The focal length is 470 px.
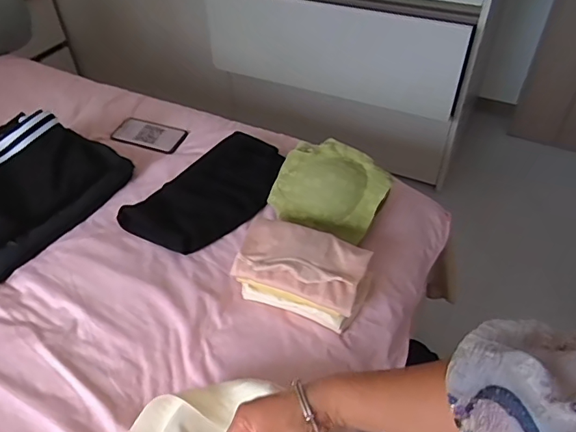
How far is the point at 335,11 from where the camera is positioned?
129.8 centimetres

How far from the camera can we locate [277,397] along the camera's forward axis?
1.486 ft

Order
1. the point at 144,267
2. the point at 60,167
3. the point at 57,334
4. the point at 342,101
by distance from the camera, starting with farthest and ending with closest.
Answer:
1. the point at 342,101
2. the point at 60,167
3. the point at 144,267
4. the point at 57,334

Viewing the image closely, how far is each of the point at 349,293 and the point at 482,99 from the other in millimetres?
1416

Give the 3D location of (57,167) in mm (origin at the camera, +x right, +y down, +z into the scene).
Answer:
(-415, -87, 832)

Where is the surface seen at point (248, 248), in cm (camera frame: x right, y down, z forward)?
(-6.1, 5.0, 71.8)

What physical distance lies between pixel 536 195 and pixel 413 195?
0.934 m

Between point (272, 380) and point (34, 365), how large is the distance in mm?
330

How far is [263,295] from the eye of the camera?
2.345ft

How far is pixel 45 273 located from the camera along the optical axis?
0.760 metres

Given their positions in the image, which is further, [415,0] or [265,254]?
[415,0]

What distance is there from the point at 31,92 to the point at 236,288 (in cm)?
84.3

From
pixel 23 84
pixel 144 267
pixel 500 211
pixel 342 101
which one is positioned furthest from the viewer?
pixel 500 211

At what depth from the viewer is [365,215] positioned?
78.2 centimetres

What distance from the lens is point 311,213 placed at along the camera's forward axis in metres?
0.792

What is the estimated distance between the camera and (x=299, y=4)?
4.486ft

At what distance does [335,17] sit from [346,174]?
710 mm

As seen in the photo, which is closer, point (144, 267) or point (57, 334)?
point (57, 334)

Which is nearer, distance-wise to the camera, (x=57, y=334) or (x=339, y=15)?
(x=57, y=334)

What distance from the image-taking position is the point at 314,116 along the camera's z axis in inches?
61.99

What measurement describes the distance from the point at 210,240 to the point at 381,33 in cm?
82.0

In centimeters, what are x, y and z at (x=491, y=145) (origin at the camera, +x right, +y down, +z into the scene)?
(74.7, -26.0, 175.2)

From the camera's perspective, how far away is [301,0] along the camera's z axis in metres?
1.373
